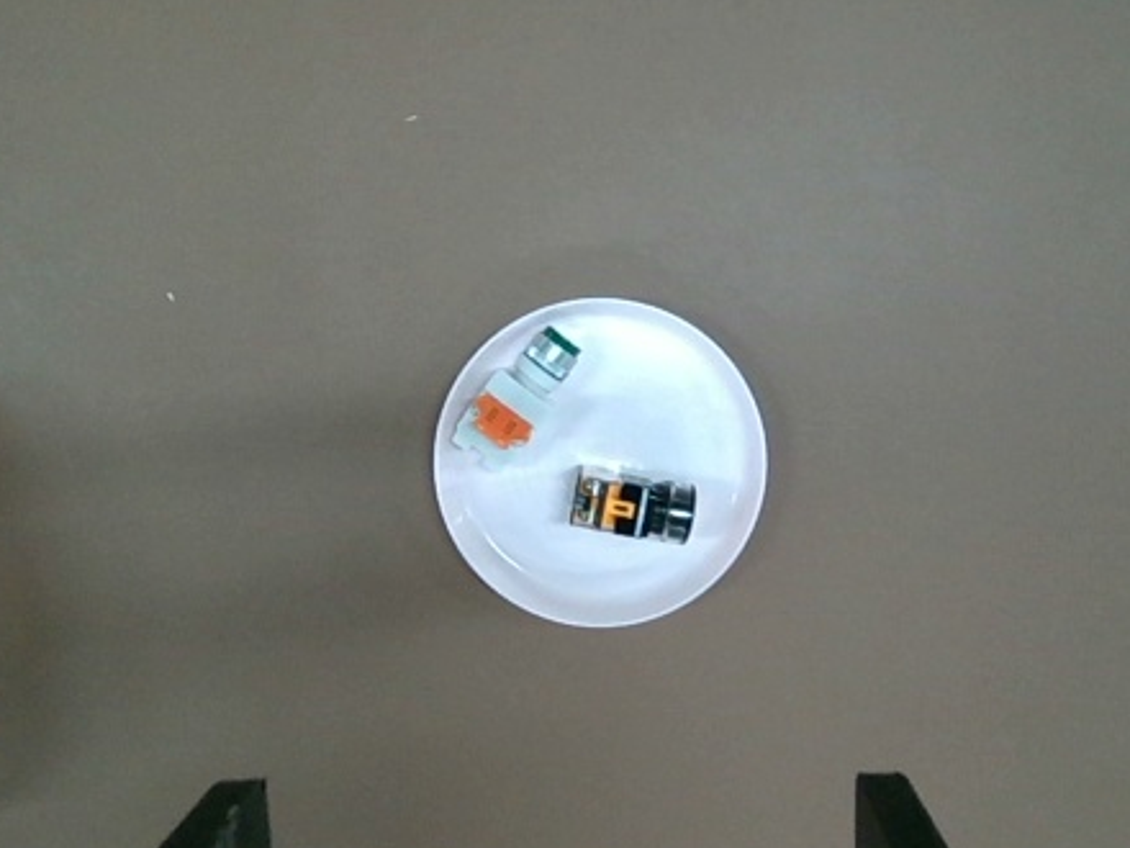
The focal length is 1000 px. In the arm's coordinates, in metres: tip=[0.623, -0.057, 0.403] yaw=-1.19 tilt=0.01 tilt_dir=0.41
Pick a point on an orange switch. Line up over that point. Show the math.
Orange switch: at (633, 504)
Where the gripper would land: (602, 464)
Offset right in the picture ≈ 0.016 m
Offset up in the picture ≈ -0.018 m
Picture right, in the arm's axes = (cos(yaw), sin(yaw)) = (cos(-1.19), sin(-1.19)) = (0.372, -0.928)
Picture up, in the arm's axes = (-sin(yaw), cos(yaw)) = (0.928, 0.372)
Move = offset right · picture right + offset up · picture up = 0.016 · (0.372, -0.928) + (-0.018) · (0.928, 0.372) = (-0.011, -0.022) m
Goal = tip + move = (0.623, -0.057) + (-0.011, -0.022) = (0.612, -0.079) m
Distance to move = √((-0.011)² + (-0.022)²) = 0.025 m
Already lined up (within 0.02 m)? 0.025 ≥ 0.02, so no
